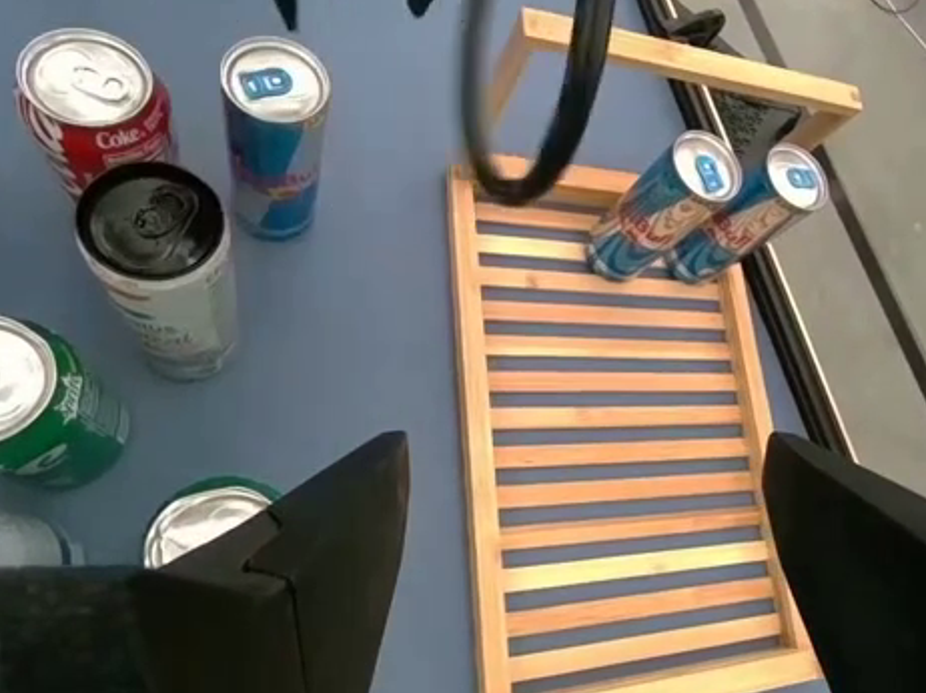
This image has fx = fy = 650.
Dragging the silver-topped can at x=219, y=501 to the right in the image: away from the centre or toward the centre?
toward the centre

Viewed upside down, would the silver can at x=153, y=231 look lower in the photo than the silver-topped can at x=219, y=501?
yes

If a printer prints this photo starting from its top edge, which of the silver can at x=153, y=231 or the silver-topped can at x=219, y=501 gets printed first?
the silver can

